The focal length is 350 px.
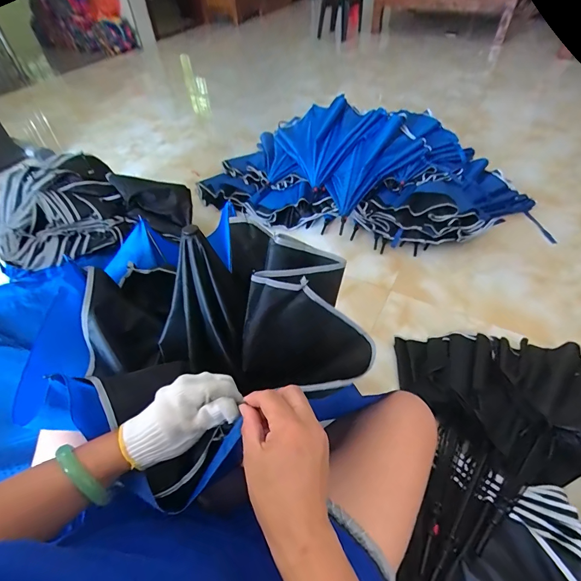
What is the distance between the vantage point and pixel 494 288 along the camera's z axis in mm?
1208

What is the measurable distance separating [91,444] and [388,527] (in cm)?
37.0

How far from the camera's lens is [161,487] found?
372 millimetres

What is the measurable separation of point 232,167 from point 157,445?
1517 millimetres

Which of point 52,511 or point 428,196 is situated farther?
point 428,196

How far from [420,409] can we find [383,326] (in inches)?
23.76

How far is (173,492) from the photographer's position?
0.369 m

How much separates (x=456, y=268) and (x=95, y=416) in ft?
4.069

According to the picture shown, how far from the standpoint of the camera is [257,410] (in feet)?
1.106

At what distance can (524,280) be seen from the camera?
1.235 m

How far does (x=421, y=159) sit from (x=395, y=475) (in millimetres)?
1317

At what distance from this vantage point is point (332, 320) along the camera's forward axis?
0.469m

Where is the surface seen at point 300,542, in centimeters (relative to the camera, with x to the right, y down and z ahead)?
(0.7, 18.5, 25.8)

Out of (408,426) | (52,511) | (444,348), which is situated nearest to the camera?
(52,511)

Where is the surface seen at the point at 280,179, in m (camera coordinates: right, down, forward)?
(-0.043, -0.495, 1.566)

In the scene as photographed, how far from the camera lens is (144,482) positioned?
1.221 feet

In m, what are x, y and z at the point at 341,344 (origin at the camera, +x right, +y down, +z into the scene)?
(0.074, 0.078, 0.509)

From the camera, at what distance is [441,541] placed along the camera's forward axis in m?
0.645

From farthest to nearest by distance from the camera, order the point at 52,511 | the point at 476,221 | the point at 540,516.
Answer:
the point at 476,221
the point at 540,516
the point at 52,511

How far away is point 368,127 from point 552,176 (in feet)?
3.155

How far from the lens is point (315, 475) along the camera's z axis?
0.277 metres

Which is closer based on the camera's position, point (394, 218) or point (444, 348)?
point (444, 348)
